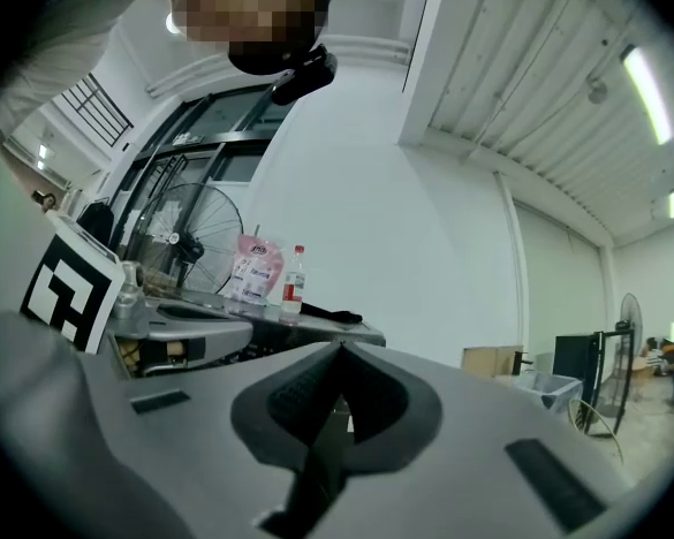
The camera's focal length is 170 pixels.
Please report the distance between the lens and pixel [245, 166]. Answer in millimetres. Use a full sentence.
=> Pixel [245, 166] is at a depth of 1782 millimetres.
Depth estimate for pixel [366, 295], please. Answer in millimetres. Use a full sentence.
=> From the viewpoint of this photo, pixel [366, 295] is 1026 millimetres away.
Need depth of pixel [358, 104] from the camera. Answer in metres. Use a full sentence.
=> Seen from the camera, pixel [358, 104] lies at a depth of 1.446 metres.
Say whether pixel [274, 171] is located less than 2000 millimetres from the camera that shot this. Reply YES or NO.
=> YES
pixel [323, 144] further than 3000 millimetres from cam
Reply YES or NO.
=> NO
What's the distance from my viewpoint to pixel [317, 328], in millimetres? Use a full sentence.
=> The distance between the lens and pixel [317, 328] is 267 millimetres.
